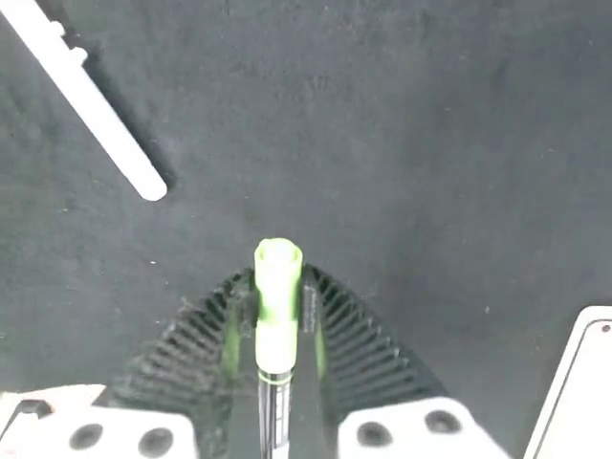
Prompt: Hey, which is nearer the camera, the marker seen at column 276, row 295 or the white pen seen at column 81, row 91?
Response: the marker

Prompt: What is the direct line distance between the marker seen at column 276, row 295 and the white pen seen at column 81, row 91?
Response: 0.131m

Prompt: Compute the depth of the surface at column 398, row 23 in camera coordinates.
Response: 0.188m

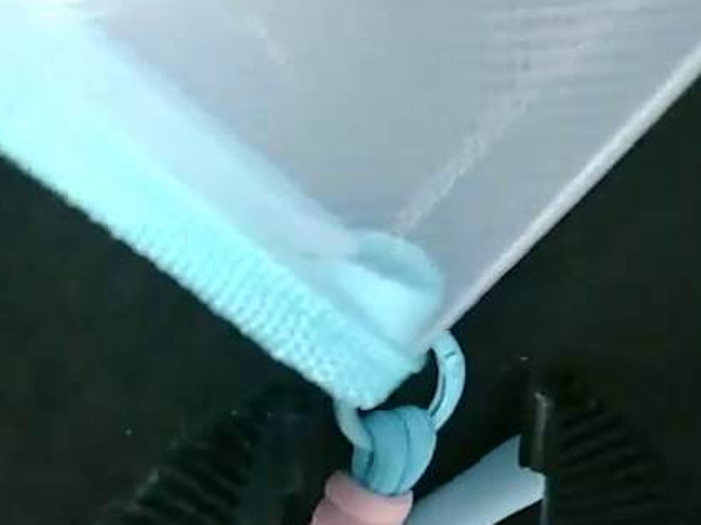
Prompt: What is the direct line distance between the surface at column 225, row 494 and the surface at column 396, row 274?
Response: 0.037m

Prompt: Compute the depth of the surface at column 225, row 494 in camera coordinates.
Response: 0.100m

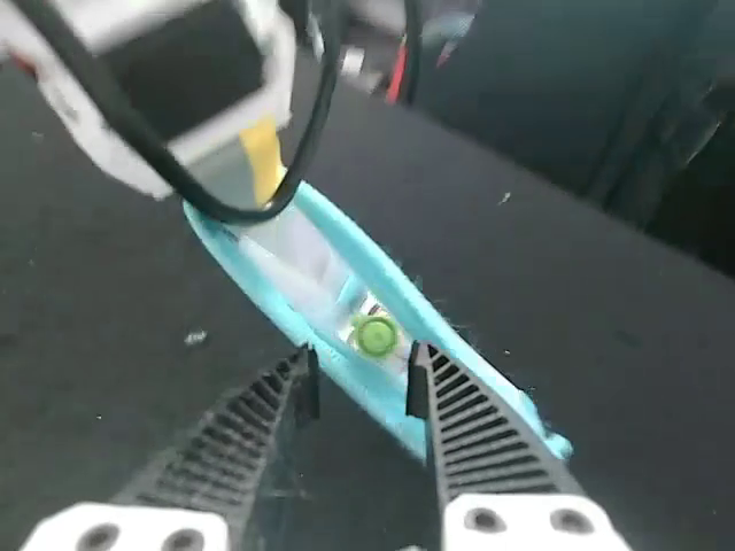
Prompt: What is the direct line distance between the surface at column 32, row 192 and the surface at column 665, row 517?
Response: 0.466m

Prompt: Compute the depth of the surface at column 264, row 397 in camera coordinates.
Response: 0.107m

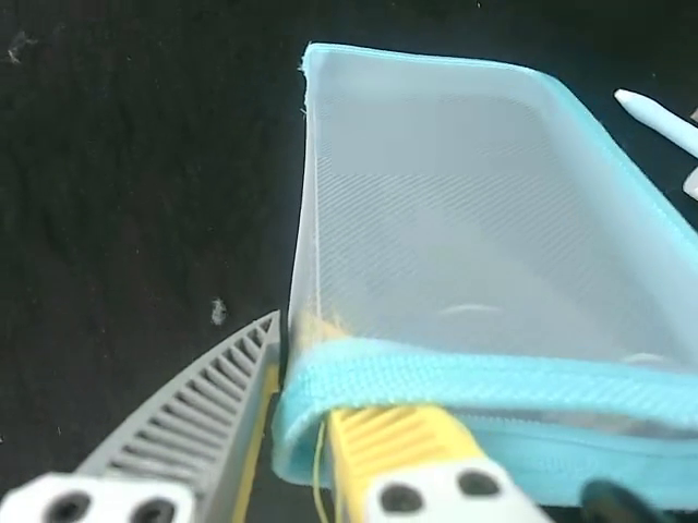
Prompt: What is the direct line distance between the surface at column 88, row 98 and the surface at column 649, row 77?
Response: 0.307m

Prompt: Compute the depth of the surface at column 649, row 77 in camera coordinates.
Response: 0.264m

